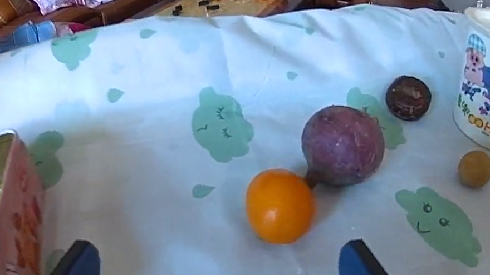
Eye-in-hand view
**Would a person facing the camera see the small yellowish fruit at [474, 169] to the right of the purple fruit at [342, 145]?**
No

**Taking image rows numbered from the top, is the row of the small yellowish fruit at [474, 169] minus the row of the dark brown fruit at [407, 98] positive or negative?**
Positive

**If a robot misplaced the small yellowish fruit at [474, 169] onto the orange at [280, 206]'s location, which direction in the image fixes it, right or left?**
Right

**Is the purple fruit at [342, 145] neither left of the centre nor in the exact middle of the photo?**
Yes

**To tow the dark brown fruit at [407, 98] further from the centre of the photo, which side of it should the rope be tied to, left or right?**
Right

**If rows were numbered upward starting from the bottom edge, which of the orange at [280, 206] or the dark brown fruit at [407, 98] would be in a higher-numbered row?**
The dark brown fruit

